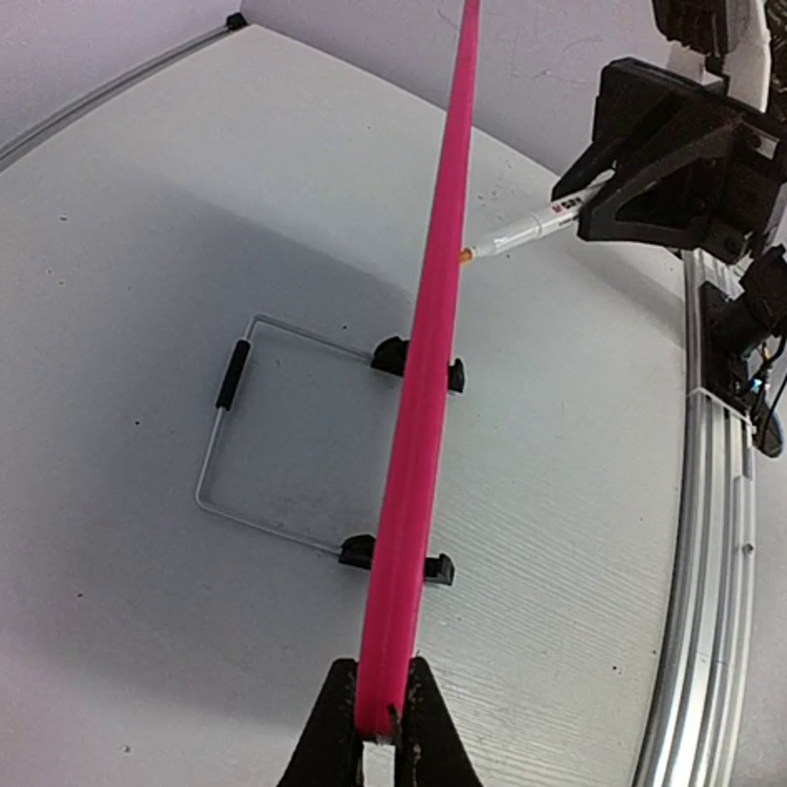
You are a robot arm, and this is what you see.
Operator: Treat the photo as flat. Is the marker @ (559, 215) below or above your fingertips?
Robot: Above.
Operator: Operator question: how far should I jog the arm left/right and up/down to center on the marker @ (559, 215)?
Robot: Right by 0.062 meters, up by 0.061 meters.
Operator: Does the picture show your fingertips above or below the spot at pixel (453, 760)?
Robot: Above.
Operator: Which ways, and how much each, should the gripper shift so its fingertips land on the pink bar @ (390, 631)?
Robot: Right by 0.000 meters, up by 0.030 meters, back by 0.015 meters.
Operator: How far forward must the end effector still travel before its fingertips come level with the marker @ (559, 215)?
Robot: 0.137 meters.
